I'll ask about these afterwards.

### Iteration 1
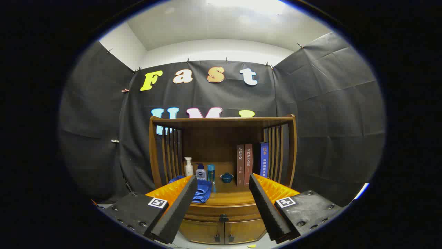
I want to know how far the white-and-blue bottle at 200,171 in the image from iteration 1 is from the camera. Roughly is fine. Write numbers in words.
five hundred eighty millimetres

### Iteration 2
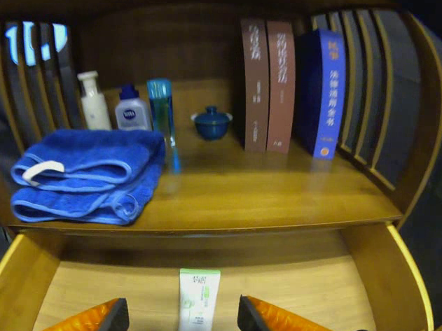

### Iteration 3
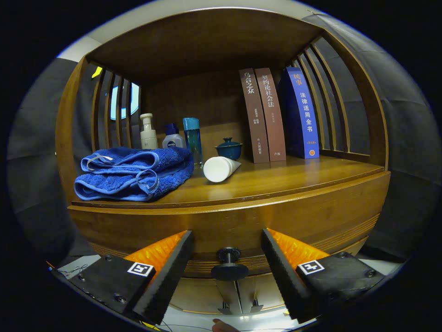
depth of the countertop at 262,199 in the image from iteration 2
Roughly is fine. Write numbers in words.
two hundred sixty-three millimetres
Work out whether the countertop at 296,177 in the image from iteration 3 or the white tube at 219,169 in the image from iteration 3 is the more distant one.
the white tube

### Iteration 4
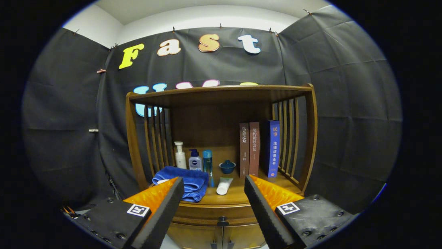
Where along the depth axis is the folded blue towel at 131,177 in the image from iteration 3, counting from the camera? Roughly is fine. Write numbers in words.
one hundred sixty-two millimetres
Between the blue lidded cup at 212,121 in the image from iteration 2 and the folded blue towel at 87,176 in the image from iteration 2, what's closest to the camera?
the folded blue towel
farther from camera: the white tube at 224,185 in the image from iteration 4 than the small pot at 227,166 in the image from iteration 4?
nope
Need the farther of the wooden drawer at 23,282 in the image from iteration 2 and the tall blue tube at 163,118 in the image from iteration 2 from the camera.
the tall blue tube
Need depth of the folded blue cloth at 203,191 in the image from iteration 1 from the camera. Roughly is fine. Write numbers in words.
three hundred eighty-six millimetres
